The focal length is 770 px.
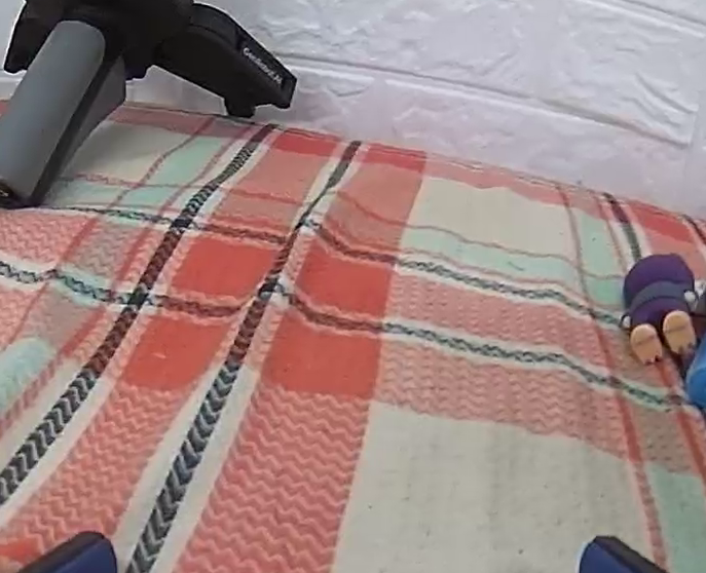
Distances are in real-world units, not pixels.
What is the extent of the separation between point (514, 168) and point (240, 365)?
30.1 centimetres

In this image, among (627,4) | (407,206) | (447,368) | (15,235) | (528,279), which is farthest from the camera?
(627,4)

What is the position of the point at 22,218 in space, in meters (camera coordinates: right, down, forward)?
(-0.129, -0.029, 0.282)

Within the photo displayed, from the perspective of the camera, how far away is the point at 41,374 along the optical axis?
0.205m

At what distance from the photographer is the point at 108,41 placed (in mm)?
336

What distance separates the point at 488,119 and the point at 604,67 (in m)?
0.079

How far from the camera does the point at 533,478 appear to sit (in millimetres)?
188

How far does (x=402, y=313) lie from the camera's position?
25.3cm

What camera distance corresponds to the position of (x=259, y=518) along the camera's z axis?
0.164m

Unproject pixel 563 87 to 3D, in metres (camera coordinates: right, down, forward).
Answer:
(0.126, -0.122, 0.443)

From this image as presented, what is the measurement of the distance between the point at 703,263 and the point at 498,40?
180 millimetres

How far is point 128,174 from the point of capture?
33.9 cm

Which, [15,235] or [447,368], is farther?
[15,235]

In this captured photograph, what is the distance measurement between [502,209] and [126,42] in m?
0.197

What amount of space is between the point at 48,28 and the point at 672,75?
35.3cm

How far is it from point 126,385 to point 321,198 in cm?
14.1

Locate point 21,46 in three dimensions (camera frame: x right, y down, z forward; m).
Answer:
(-0.180, -0.135, 0.380)

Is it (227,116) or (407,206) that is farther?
(227,116)

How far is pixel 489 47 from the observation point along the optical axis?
44.0 cm

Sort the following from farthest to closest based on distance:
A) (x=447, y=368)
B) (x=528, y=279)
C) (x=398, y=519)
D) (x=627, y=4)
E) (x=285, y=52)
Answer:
(x=285, y=52) > (x=627, y=4) > (x=528, y=279) > (x=447, y=368) > (x=398, y=519)

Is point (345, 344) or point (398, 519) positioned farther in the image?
point (345, 344)

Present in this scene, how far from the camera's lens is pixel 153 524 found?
15.8cm

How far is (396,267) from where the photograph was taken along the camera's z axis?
0.282m
